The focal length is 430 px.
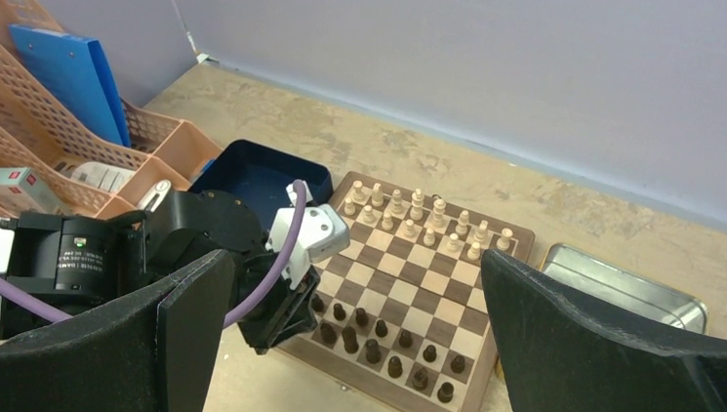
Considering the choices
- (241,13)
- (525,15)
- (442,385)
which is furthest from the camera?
(241,13)

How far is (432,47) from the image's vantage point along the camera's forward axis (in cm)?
65.1

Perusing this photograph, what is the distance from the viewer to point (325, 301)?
53.4 centimetres

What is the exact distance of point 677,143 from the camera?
568 mm

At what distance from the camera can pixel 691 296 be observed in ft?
1.585

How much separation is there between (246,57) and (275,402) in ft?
2.235

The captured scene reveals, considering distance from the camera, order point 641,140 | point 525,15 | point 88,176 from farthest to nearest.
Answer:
point 88,176
point 641,140
point 525,15

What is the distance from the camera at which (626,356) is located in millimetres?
68

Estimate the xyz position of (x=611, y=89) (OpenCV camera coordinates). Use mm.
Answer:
(329, -155, 563)

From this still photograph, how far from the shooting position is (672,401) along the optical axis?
5.8 cm

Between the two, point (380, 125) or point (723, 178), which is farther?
point (380, 125)

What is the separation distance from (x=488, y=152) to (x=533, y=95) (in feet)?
0.405

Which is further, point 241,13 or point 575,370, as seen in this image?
point 241,13

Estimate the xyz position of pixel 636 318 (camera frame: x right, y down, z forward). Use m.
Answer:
(0.056, 0.023, 0.086)

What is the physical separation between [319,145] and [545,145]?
0.373 metres

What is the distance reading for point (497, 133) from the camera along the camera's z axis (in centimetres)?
70.3

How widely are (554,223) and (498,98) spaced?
20.8 cm

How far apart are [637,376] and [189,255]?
28.7cm

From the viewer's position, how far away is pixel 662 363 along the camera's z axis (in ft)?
0.197

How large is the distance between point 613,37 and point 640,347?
22.42 inches

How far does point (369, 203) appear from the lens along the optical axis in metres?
0.623

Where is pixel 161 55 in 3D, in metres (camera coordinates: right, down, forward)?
(-0.425, -0.317, 0.887)

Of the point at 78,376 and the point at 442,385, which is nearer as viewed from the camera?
the point at 78,376
